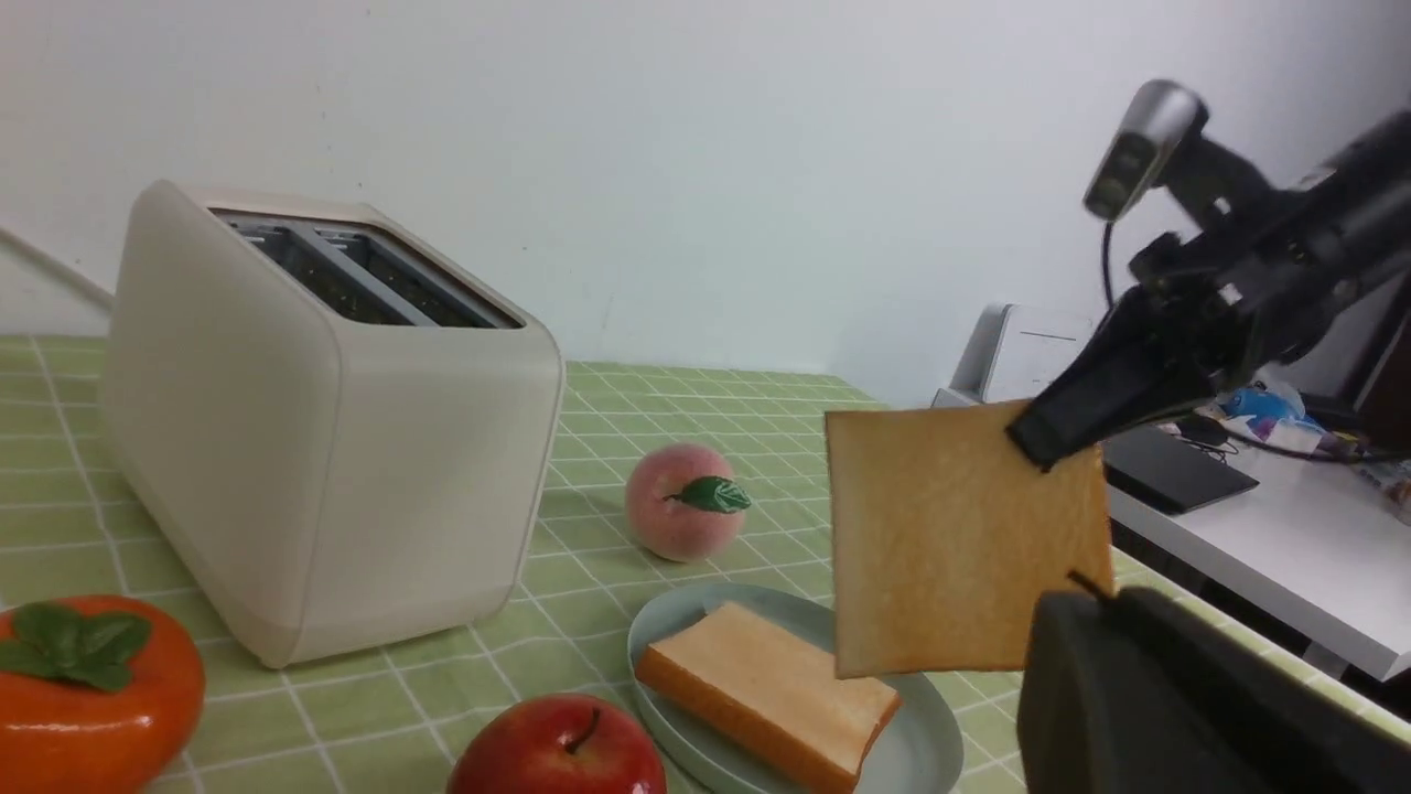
Operator: Which way in the image should the peach be dragged so it ends up nearer the orange persimmon, right or left?
Robot: Left
Operator: If the box drawn around the orange persimmon is expanded until it covers the peach too, which vertical edge of the box stays where it was, the left or right one?
Robot: Left
Operator: Pushing the pale blue-green plate seen at (923, 759) leftward: does that bring it nearer the image centre?
Robot: Yes
Operator: In pixel coordinates with the origin at the top-left and y increasing downward, which has the smaller y value: the peach or the orange persimmon?
Robot: The peach
Operator: If you pull the pale blue-green plate seen at (923, 759) toward the centre of the photo, on which side of it are you, left or right?
Robot: Left
